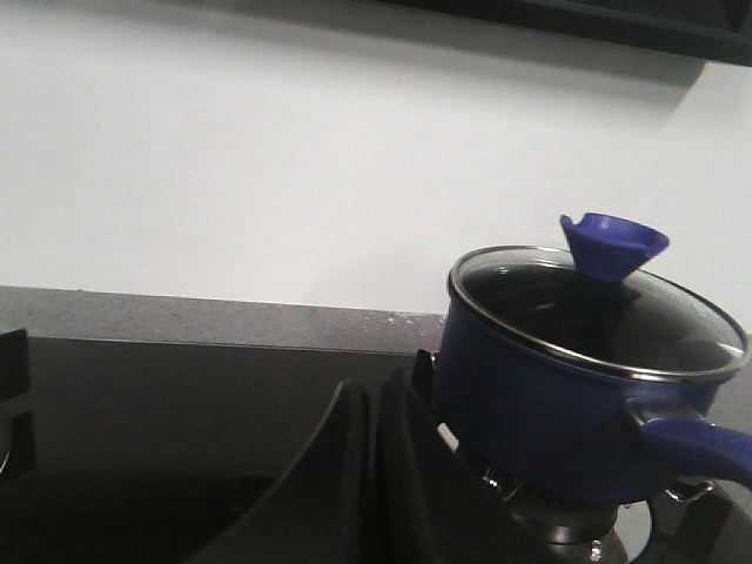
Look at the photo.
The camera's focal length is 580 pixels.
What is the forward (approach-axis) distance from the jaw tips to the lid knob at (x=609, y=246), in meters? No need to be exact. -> About 0.19 m, forward only.
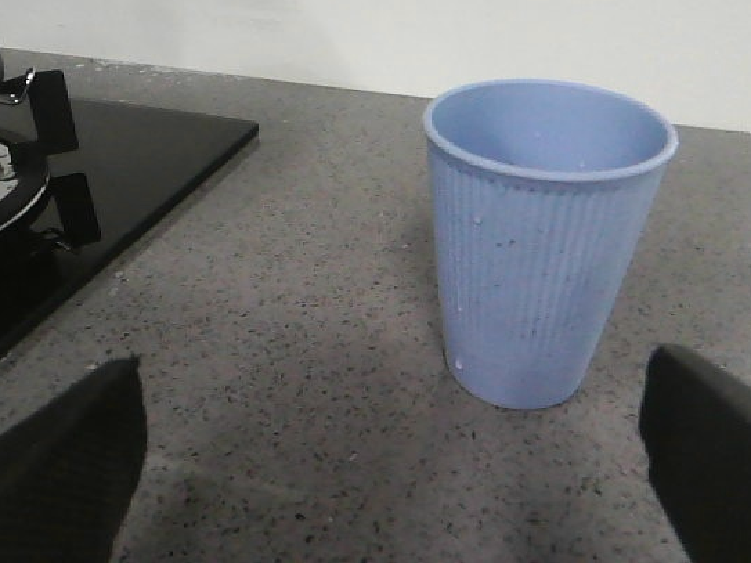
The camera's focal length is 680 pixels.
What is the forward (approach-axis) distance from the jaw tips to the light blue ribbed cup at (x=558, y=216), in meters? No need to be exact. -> About 0.08 m, forward only.
